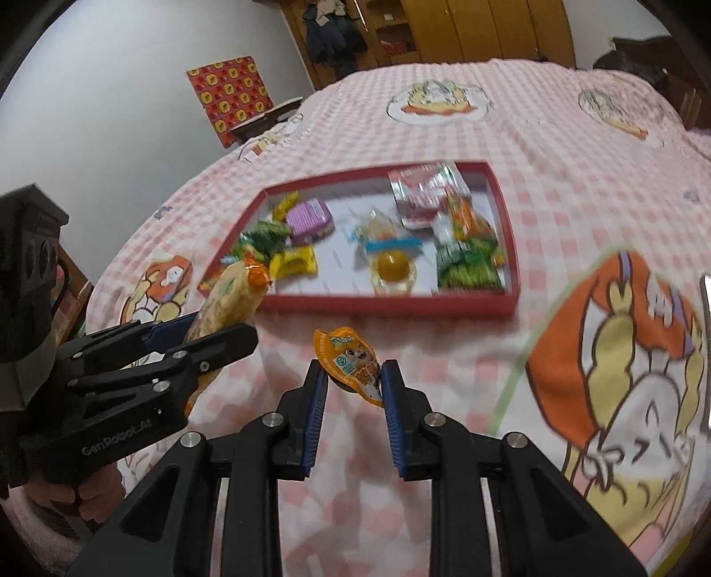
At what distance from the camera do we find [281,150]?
0.589 meters

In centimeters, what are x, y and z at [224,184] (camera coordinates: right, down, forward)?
(-30.6, -26.5, 54.4)

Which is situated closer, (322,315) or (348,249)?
(322,315)

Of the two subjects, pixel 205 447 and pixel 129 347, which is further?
pixel 129 347

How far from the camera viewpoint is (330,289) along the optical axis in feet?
0.757

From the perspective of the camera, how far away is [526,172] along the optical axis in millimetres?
267

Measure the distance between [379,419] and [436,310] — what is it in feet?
0.265

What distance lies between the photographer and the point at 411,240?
21.9 cm

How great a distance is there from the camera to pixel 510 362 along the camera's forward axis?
15.2cm

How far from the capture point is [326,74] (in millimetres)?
2554

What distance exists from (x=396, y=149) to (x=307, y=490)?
0.468 metres

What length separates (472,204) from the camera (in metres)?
0.245

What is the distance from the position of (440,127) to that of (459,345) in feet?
1.524

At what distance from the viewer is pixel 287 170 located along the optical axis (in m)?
0.463

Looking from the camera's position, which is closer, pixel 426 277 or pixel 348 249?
pixel 426 277

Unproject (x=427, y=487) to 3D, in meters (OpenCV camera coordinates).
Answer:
(0.040, 0.108, 0.124)

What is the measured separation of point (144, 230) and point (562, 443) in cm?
76.5

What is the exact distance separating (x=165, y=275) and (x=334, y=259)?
282 mm

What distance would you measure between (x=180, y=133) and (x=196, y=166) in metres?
0.305

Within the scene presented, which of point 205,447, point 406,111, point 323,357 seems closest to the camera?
point 205,447

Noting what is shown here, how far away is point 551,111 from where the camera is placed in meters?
0.401

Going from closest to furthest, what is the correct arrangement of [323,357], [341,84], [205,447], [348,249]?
1. [205,447]
2. [323,357]
3. [348,249]
4. [341,84]

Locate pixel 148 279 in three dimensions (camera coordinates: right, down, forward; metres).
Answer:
(-0.330, -0.030, 0.342)
